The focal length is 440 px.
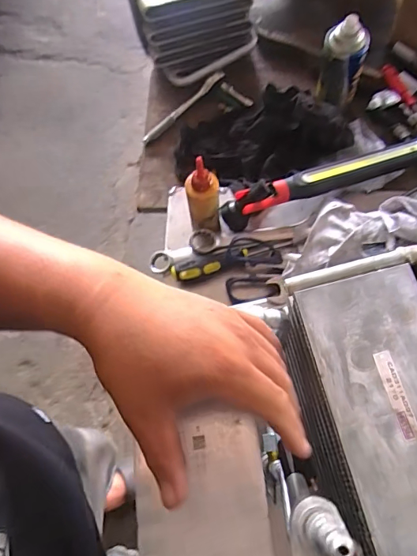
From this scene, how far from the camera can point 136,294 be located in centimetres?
29.1

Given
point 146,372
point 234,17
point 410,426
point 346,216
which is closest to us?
point 146,372

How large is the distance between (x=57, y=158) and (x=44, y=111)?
0.217 meters

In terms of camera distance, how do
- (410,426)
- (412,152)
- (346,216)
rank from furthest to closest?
(412,152), (346,216), (410,426)

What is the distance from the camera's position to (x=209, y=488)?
1.027ft

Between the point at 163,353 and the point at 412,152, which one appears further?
the point at 412,152

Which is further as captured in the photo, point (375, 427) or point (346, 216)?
point (346, 216)

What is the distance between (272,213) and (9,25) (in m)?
1.745

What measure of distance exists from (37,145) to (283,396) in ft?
5.379

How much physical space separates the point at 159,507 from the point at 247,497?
0.061 meters

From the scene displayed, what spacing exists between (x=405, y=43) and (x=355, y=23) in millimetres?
239

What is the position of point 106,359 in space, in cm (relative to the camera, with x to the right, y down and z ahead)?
(-6.1, 4.9, 27.8)

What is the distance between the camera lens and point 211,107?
2.606ft

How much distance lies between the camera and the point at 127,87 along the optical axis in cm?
175.0

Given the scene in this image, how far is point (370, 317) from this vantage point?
13.42 inches

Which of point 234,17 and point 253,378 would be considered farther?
point 234,17

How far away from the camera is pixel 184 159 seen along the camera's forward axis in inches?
28.90

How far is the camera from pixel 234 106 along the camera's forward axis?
2.571 feet

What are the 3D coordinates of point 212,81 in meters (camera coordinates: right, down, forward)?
(0.008, -0.360, 0.800)

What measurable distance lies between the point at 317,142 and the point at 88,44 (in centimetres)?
147.1

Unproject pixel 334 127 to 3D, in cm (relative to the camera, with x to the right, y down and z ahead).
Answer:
(20.3, -24.2, 68.5)

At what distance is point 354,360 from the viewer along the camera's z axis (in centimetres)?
33.1

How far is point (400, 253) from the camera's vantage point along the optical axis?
0.366 meters
